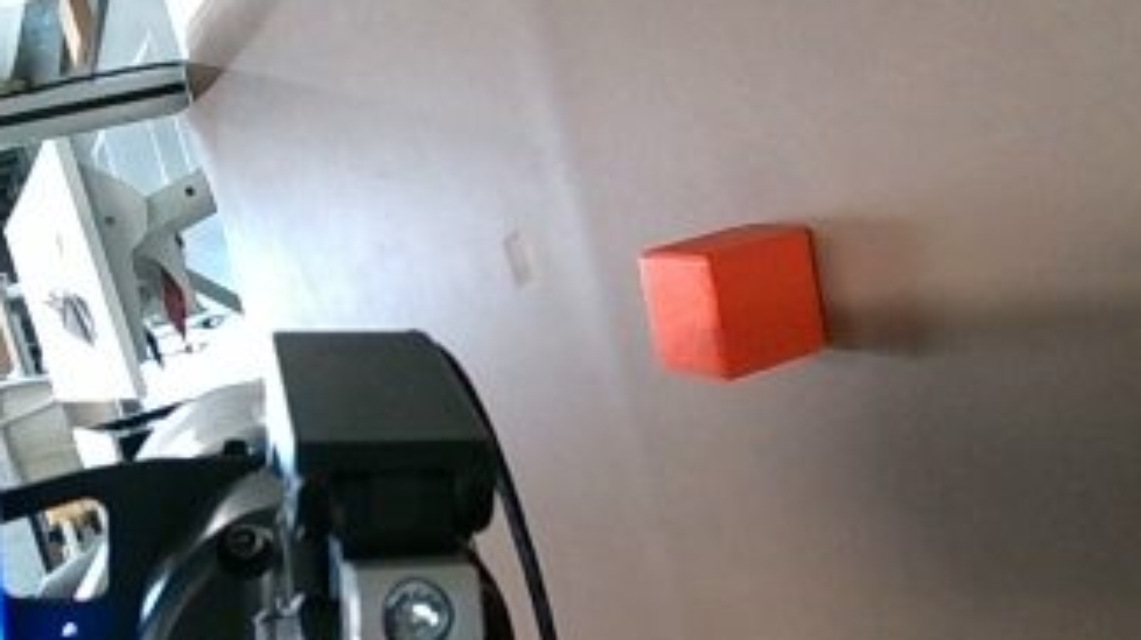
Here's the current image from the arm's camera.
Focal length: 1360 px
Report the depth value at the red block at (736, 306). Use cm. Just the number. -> 51.0
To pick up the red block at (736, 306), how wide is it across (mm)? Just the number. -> 71
